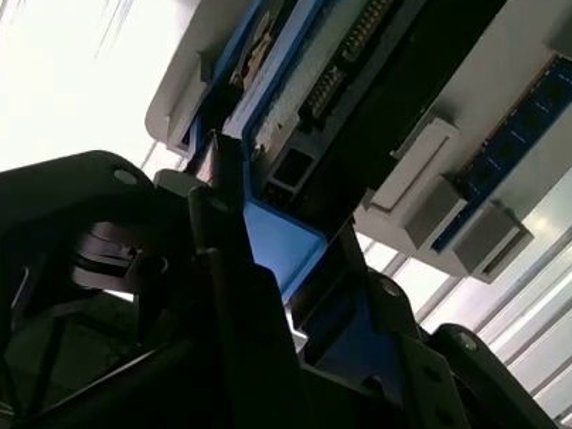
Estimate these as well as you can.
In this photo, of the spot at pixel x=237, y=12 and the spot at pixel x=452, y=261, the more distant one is the spot at pixel x=452, y=261.
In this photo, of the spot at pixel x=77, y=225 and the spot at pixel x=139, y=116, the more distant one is the spot at pixel x=139, y=116.
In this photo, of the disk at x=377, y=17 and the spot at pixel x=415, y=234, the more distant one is the spot at pixel x=415, y=234.
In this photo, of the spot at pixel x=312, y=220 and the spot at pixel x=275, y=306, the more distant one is the spot at pixel x=312, y=220.
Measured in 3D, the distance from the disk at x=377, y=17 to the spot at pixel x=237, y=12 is 0.15 m.
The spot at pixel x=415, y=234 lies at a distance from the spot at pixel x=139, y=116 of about 0.15 m.
